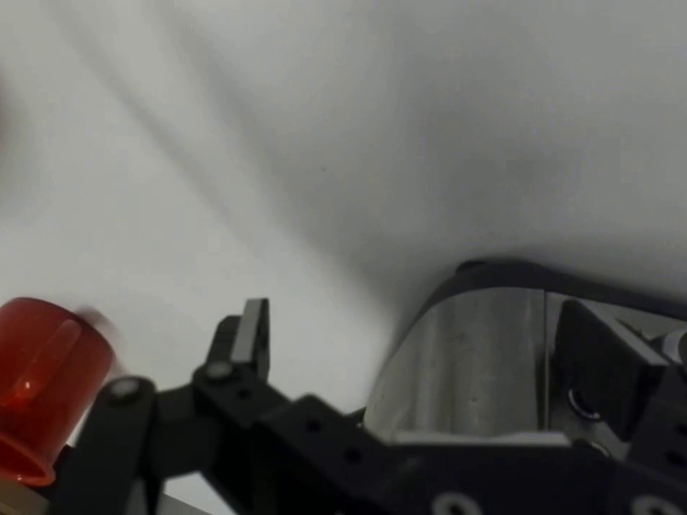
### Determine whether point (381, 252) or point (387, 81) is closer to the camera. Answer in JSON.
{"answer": "point (387, 81)"}

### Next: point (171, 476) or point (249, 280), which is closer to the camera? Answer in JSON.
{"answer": "point (171, 476)"}

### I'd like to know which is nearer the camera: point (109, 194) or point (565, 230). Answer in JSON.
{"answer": "point (565, 230)"}

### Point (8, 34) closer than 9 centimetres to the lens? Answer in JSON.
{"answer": false}

